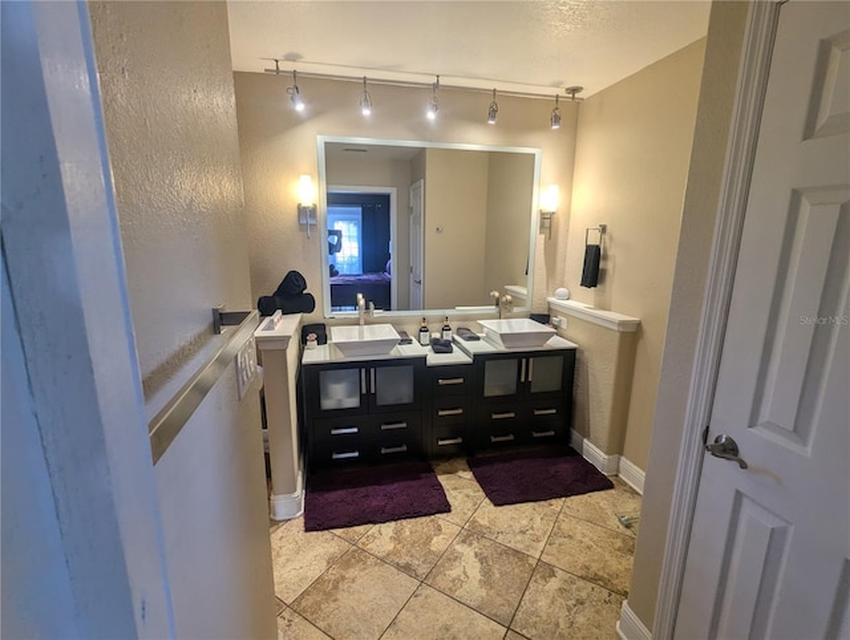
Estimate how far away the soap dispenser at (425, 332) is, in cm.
292.6
